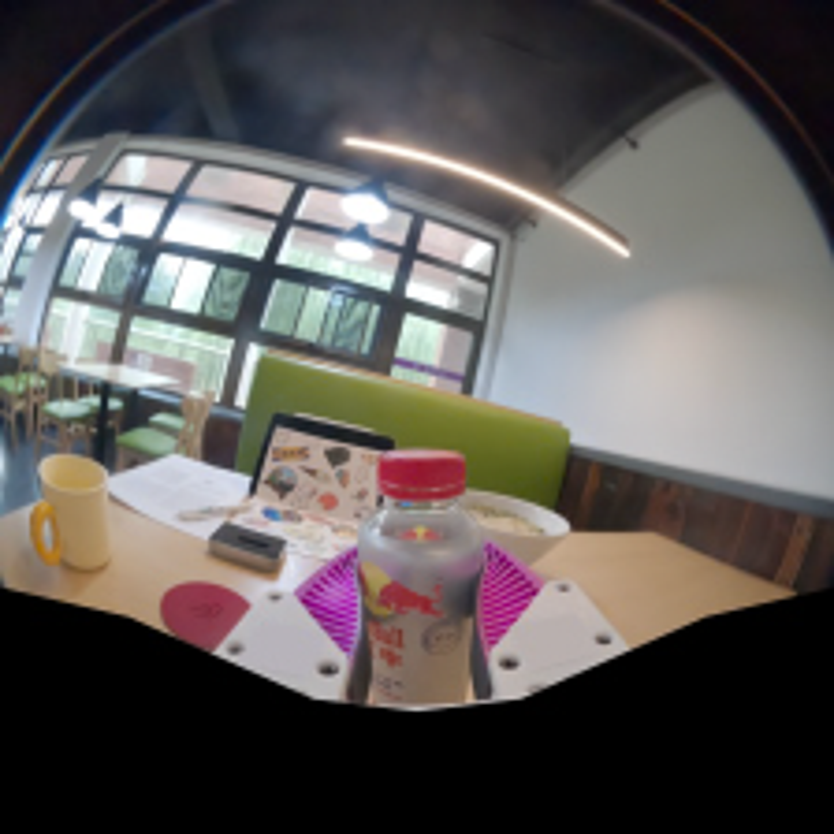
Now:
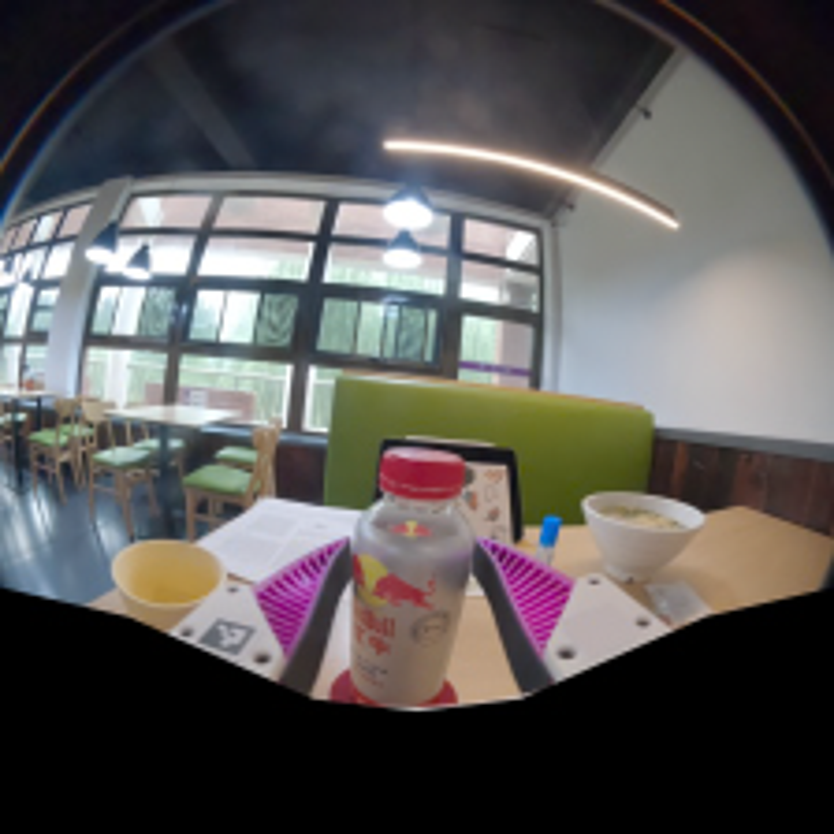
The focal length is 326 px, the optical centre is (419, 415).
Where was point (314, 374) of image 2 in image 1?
[253, 351]
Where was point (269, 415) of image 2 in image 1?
[208, 387]
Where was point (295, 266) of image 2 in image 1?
[256, 243]
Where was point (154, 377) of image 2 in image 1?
[106, 336]
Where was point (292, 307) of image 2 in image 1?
[243, 283]
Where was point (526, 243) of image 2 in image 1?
[484, 253]
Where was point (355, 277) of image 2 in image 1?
[314, 262]
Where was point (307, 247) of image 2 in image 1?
[269, 226]
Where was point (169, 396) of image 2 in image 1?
[117, 356]
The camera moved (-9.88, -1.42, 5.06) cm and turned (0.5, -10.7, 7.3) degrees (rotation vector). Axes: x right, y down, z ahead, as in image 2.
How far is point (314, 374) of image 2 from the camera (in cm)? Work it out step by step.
Match in image 1: (253, 351)
Lens distortion: too large to triangulate
Depth ~ 274.5 cm
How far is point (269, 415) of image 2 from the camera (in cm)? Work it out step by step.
Match in image 1: (208, 387)
Lens distortion: too large to triangulate
Depth ~ 271.5 cm
